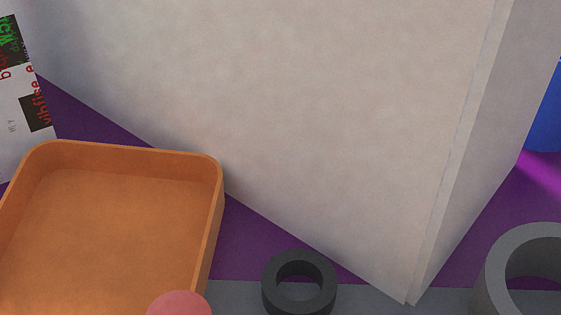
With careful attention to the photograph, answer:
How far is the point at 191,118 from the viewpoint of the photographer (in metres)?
0.478

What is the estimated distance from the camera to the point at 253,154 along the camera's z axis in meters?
0.455

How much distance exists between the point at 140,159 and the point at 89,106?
10.4 cm

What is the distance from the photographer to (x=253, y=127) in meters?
0.434

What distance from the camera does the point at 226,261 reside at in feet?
1.548

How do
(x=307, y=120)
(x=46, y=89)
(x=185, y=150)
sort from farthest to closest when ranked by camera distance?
(x=46, y=89), (x=185, y=150), (x=307, y=120)

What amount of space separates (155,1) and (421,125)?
19.3 centimetres

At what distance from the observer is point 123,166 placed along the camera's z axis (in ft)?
1.690

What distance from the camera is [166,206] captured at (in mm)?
501

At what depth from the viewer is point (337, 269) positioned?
46.8 centimetres

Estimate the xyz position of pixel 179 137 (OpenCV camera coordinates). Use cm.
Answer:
(-7.8, -1.6, 50.8)

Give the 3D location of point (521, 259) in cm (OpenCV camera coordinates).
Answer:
(16.5, 7.0, 44.8)

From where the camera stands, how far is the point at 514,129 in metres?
0.440

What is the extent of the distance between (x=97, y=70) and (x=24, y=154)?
87mm

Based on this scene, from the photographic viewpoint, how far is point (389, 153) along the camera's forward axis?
14.37 inches

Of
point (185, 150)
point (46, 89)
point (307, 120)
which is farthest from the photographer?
point (46, 89)

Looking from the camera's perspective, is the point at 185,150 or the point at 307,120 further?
the point at 185,150

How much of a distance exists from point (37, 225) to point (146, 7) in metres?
0.185

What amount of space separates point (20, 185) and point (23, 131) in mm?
42

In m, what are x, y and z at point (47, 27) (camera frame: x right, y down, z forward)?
(-0.192, -0.107, 0.537)

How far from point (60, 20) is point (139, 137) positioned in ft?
0.367
